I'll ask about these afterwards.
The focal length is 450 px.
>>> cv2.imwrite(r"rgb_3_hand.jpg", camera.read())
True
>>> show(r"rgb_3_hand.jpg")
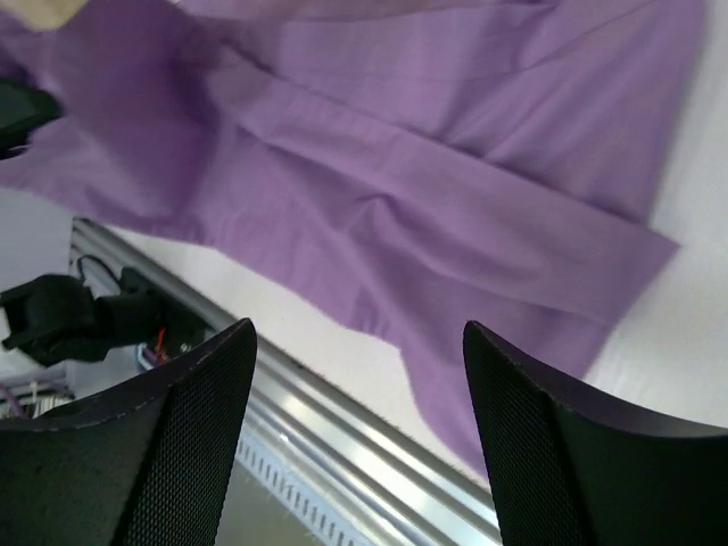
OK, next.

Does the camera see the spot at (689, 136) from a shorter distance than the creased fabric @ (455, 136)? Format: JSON {"result": true}
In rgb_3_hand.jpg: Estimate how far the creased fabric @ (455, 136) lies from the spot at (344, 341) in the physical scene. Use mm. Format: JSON {"result_mm": 182}
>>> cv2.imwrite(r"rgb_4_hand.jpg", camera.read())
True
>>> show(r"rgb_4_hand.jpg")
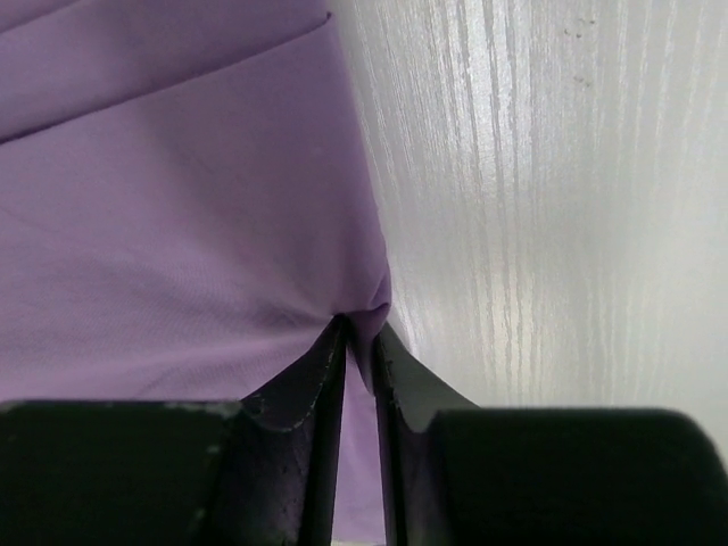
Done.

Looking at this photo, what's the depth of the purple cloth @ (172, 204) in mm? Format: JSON {"result_mm": 119}
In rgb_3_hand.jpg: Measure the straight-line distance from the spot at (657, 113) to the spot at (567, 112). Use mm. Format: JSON {"result_mm": 39}
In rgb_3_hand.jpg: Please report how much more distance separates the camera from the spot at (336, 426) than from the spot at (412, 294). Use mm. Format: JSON {"result_mm": 73}
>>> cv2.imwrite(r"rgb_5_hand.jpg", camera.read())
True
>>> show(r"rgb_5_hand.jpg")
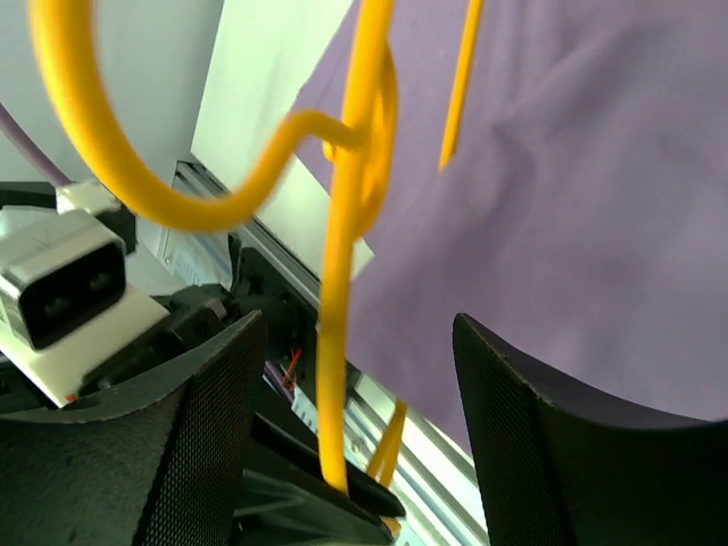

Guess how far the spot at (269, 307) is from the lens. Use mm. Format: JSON {"result_mm": 390}
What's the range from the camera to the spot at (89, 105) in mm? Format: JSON {"result_mm": 80}
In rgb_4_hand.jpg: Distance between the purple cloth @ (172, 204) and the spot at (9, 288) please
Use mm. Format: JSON {"result_mm": 59}
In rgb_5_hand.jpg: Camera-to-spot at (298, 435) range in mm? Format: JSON {"result_mm": 185}
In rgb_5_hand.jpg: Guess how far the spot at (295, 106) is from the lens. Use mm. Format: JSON {"result_mm": 347}
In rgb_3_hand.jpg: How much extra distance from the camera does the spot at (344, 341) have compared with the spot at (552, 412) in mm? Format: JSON {"result_mm": 282}
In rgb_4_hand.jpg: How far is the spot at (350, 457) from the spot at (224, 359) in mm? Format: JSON {"result_mm": 66}
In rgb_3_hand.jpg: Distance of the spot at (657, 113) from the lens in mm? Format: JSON {"result_mm": 201}
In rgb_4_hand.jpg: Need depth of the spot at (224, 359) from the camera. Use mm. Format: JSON {"result_mm": 152}
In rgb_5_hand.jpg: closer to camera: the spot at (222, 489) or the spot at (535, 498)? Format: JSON {"result": "spot at (535, 498)"}
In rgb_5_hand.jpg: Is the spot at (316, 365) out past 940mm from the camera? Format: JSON {"result": false}
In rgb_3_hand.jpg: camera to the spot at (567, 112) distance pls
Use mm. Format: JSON {"result_mm": 223}
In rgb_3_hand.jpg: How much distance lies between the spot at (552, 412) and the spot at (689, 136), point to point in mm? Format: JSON {"result_mm": 199}
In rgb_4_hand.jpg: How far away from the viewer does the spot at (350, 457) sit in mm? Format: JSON {"result_mm": 177}
